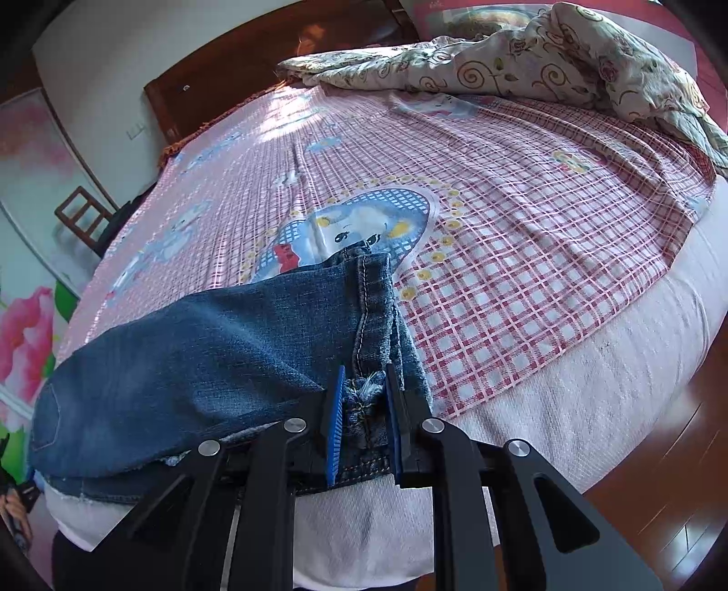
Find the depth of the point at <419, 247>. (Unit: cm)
18.8 cm
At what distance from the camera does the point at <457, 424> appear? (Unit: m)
0.121 m
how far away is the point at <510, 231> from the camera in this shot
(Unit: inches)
6.7 in
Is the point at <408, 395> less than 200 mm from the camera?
yes
